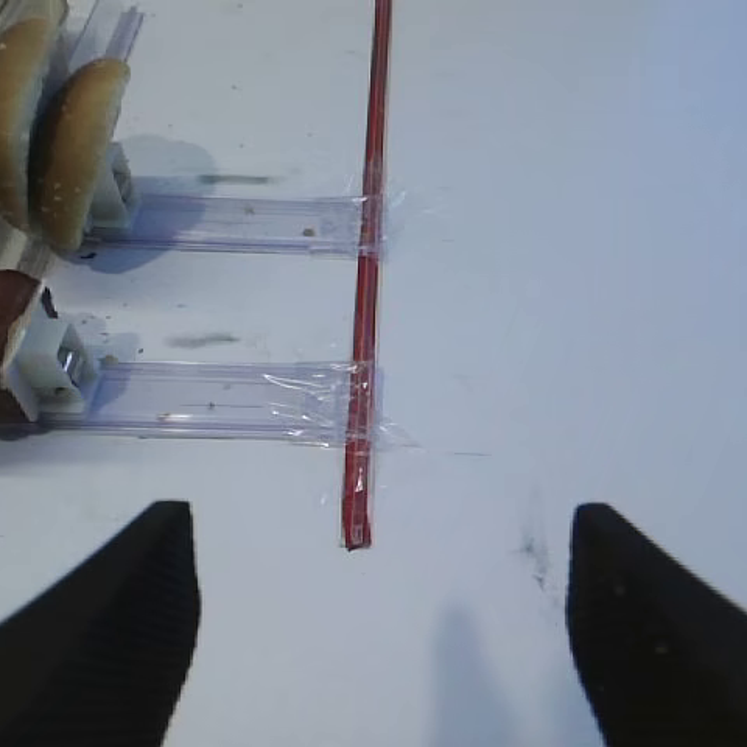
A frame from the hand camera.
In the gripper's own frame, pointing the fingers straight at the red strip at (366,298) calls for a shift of 0.7 cm left and 3.9 cm down.
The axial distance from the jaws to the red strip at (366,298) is 25.7 cm.
